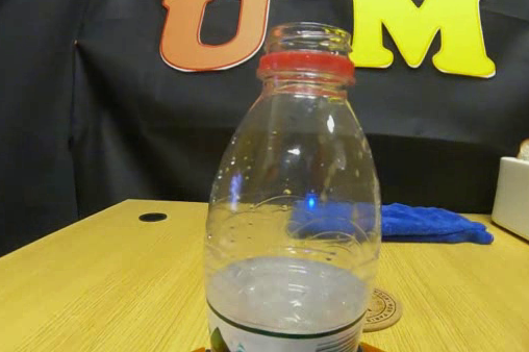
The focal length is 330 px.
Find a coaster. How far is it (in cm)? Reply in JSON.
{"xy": [383, 307], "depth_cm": 29.1}
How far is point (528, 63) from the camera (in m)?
0.581
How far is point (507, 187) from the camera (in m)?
0.520
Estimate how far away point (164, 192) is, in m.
0.730
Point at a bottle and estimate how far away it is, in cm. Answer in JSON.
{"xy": [295, 193], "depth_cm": 8.9}
